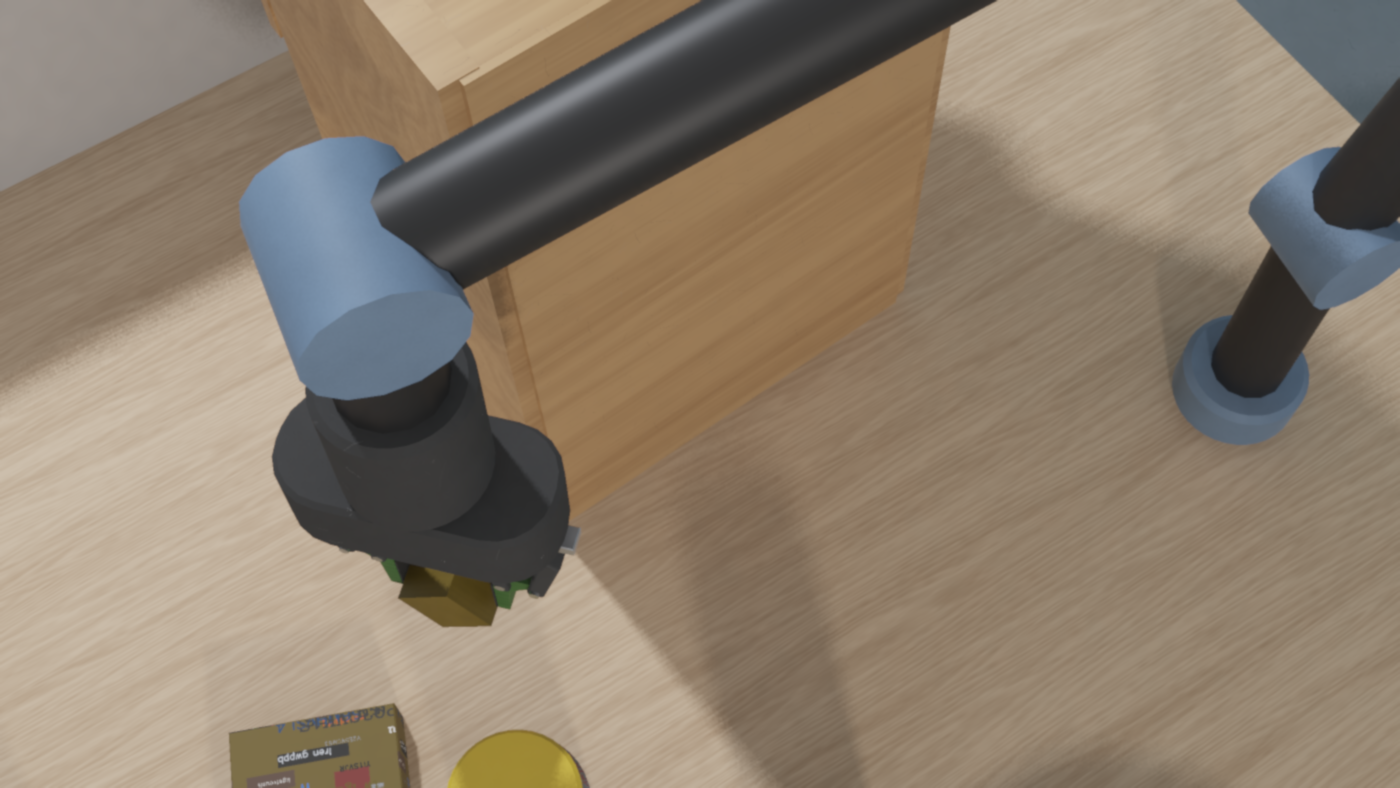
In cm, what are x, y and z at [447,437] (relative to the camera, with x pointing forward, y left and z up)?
(56.5, 8.6, -1.5)

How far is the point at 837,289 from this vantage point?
3.117 ft

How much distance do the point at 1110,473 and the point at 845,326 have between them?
178 millimetres

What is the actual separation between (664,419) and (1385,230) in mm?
387

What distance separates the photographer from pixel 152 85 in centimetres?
107.5

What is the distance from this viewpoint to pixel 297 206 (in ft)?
1.609

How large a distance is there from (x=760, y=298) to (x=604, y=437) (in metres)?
0.114

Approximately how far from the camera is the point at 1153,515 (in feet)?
3.141

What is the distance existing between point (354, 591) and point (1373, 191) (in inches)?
22.76

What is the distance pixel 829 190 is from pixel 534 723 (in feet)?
1.086

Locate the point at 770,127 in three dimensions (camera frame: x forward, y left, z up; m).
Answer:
(0.756, -0.032, 0.122)

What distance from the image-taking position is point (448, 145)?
49.6 centimetres

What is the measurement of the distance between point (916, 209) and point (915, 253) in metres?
0.098

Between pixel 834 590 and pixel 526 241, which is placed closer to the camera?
pixel 526 241

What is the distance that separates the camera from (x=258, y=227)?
19.66 inches

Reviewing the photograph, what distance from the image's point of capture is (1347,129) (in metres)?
1.074

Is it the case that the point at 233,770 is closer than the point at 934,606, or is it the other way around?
the point at 233,770

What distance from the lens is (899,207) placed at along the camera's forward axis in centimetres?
91.7

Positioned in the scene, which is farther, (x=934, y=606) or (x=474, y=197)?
(x=934, y=606)

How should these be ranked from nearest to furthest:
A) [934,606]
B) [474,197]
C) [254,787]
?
1. [474,197]
2. [254,787]
3. [934,606]

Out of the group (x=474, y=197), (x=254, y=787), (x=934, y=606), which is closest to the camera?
(x=474, y=197)

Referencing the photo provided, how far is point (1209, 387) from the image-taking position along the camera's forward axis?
0.954m

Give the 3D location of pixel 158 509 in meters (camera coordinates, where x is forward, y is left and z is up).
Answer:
(0.971, 0.317, -0.068)
